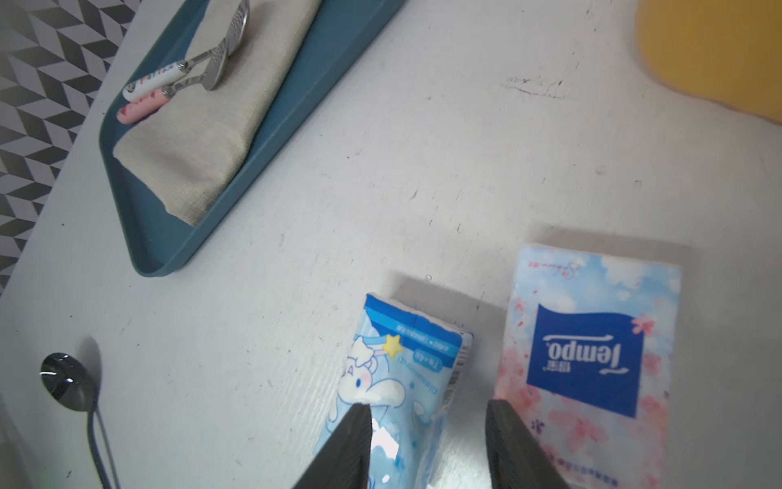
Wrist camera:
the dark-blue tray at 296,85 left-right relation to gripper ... left
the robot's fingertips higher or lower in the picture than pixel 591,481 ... higher
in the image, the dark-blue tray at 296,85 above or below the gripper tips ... above
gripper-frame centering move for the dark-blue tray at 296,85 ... left by 0.090m / up by 0.102m
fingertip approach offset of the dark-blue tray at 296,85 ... 0.183m
